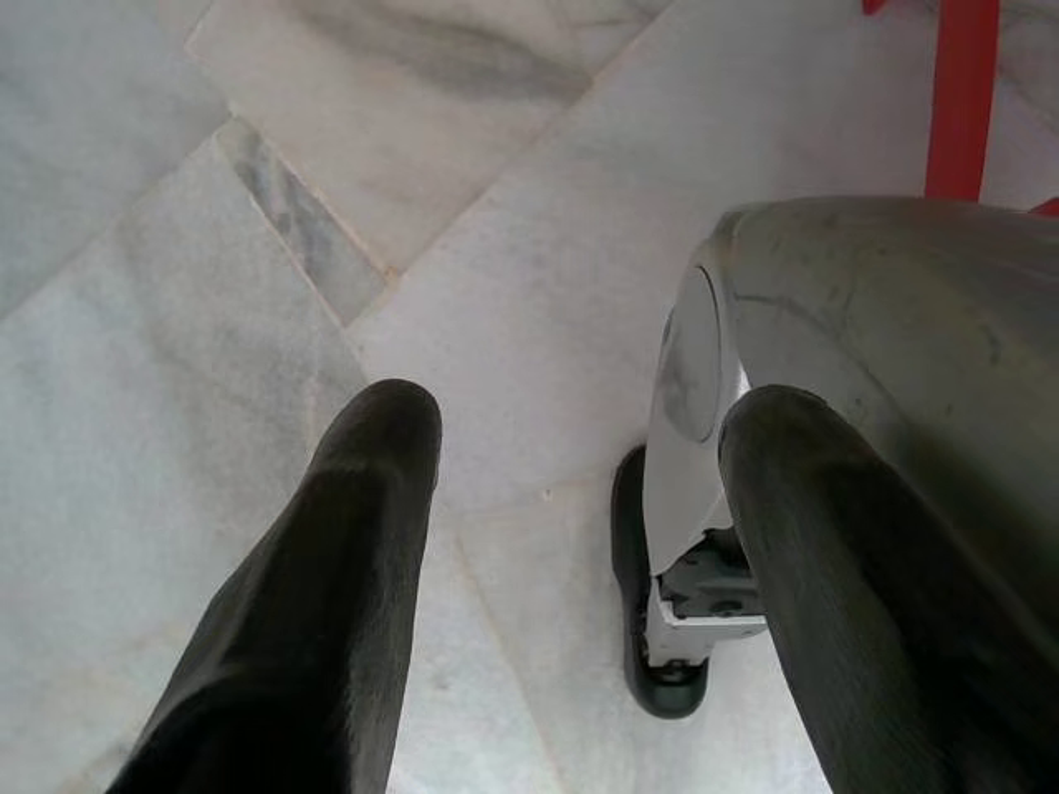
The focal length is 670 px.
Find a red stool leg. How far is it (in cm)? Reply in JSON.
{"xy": [965, 66], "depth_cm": 37.5}
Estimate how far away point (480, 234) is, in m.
0.53
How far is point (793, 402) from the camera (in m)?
0.09
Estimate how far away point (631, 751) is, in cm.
51.3
